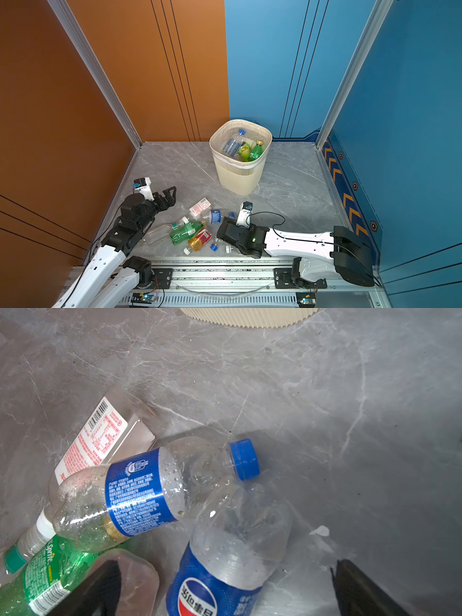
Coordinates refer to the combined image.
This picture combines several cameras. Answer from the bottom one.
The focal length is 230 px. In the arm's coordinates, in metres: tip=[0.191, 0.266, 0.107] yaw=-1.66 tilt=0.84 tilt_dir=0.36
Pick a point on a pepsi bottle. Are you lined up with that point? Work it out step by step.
Pepsi bottle: pixel (218, 582)
Going straight down, the gripper lands at: (253, 555)
Offset right in the picture ≈ -0.021 m
Offset up in the picture ≈ -0.015 m
Picture right, in the arm's axes = (cos(yaw), sin(yaw)) = (cos(-1.66), sin(-1.66)) = (-0.089, -0.996)
Picture up, in the arm's axes = (-sin(yaw), cos(yaw)) = (0.996, -0.089)
Move = offset right * picture right + offset up * picture up = -0.021 * (-0.089, -0.996) + (-0.015) * (0.996, -0.089) = (-0.013, 0.022) m
Target = tip + move = (0.191, 0.266) + (-0.013, 0.022) = (0.178, 0.288) m
Length of the move = sqrt((-0.013)^2 + 0.022^2) = 0.026 m
Lined up (within 0.02 m)? 0.026 >= 0.02, so no
